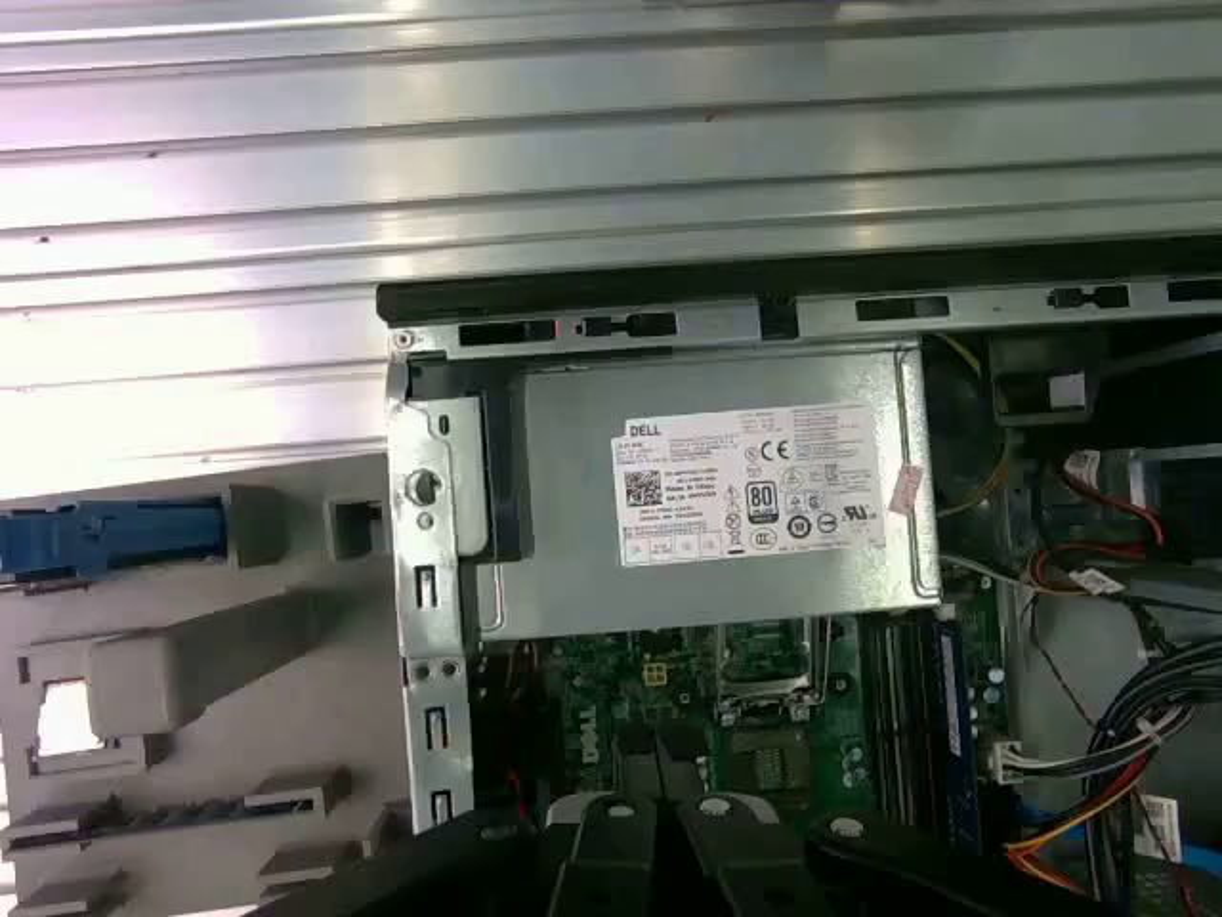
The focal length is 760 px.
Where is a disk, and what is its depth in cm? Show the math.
Position in the image: (105, 539)
Edge pixels: (110, 501), (114, 570)
Size in the image = √((114 - 110)² + (570 - 501)²) = 69 px
Real size ≈ 2.4 cm
Depth = focal length × real size / size in the image = 760 × 2.4 / 69 = 26.4 cm
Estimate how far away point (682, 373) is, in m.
0.22
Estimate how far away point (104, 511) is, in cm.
25.4
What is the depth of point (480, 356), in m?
0.21
